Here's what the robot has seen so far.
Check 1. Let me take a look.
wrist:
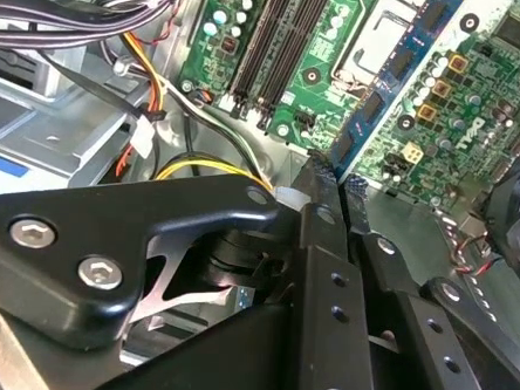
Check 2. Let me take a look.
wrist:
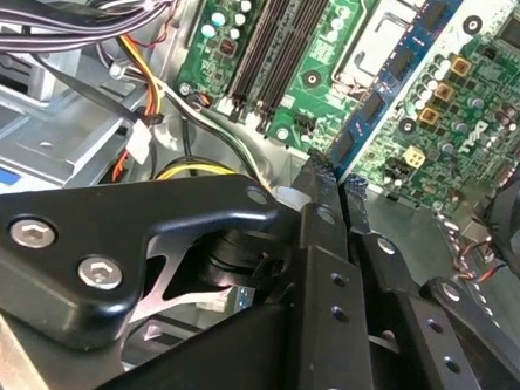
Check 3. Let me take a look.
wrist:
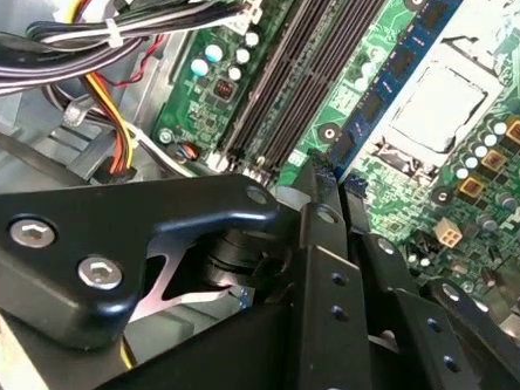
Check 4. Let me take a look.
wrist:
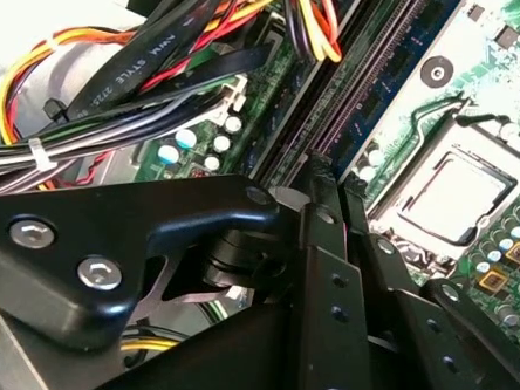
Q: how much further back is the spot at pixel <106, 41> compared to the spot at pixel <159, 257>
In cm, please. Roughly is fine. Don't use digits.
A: Five centimetres
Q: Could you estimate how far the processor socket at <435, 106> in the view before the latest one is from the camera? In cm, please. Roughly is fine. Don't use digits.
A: Twenty-two centimetres
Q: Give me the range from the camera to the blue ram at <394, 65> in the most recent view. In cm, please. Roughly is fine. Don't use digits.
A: Sixteen centimetres
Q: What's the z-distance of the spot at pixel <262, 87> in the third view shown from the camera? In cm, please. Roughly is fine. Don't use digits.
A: Twenty-two centimetres
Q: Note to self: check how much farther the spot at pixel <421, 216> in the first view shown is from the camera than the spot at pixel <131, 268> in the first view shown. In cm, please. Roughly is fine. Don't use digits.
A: Twenty-eight centimetres
